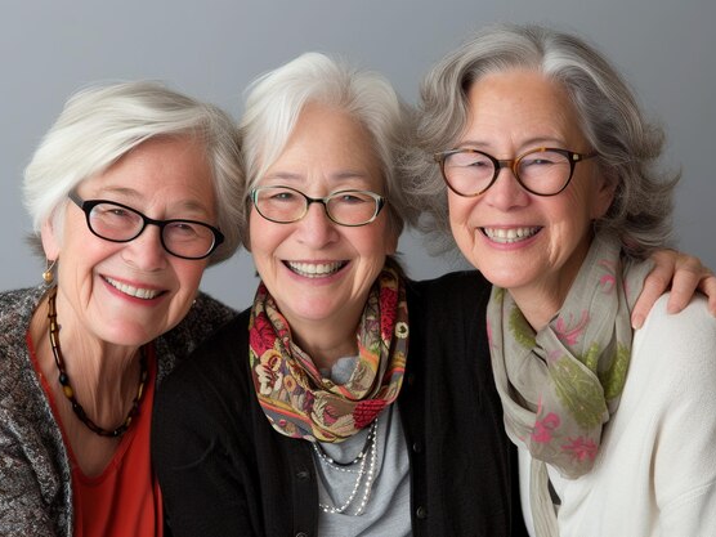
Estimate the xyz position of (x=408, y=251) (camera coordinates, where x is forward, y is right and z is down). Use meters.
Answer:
(3.74, 0.17, -0.06)

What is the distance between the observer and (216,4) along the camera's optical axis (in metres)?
3.56

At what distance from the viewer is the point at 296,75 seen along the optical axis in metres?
2.49

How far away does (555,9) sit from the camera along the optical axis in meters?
3.60

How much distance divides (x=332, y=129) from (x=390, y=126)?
15 centimetres

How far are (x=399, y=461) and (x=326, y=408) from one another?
248 millimetres

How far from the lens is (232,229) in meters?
2.58

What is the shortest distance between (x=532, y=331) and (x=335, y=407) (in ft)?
1.53

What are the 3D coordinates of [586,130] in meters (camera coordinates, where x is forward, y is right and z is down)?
(2.24, 0.46, -0.28)

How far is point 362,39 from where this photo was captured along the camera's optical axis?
3633mm

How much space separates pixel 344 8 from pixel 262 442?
167cm

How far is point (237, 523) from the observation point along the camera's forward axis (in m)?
2.50

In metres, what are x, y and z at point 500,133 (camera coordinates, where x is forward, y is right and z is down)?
(2.22, 0.28, -0.27)

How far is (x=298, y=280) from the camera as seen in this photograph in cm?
246

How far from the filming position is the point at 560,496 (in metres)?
2.37

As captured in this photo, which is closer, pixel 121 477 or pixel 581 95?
pixel 581 95

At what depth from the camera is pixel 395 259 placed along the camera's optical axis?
9.02 feet

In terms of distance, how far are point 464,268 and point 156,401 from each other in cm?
95

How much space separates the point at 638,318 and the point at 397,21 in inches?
70.5
